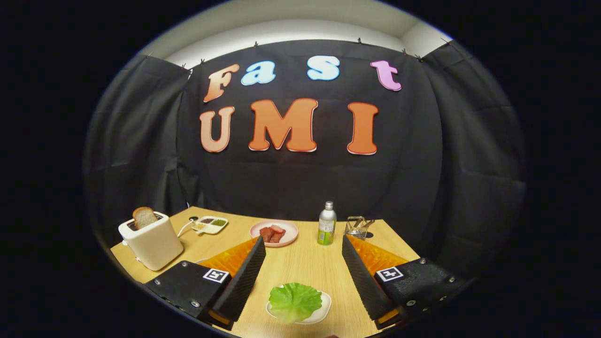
Q1. Camera distance of the point at (x=238, y=78)?
A1. Approximately 29.7 inches.

Q2. Quick one: depth of the point at (x=384, y=105)?
A2. Approximately 26.5 inches.

Q3. What's the range from the camera to the point at (x=199, y=88)?
A3. Approximately 31.7 inches.

Q4. The point at (x=261, y=165): how much farther than the point at (x=219, y=236)?
A4. Approximately 11.9 inches.

